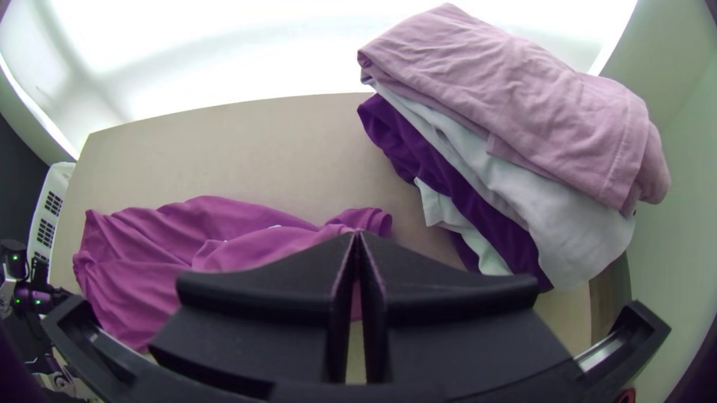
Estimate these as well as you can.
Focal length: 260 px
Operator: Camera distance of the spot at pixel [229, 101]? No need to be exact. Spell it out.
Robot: forty-five centimetres
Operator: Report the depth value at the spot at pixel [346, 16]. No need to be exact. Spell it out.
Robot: forty centimetres
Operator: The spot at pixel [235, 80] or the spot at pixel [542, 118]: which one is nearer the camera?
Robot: the spot at pixel [542, 118]
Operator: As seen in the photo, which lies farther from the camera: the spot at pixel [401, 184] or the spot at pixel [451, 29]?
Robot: the spot at pixel [401, 184]
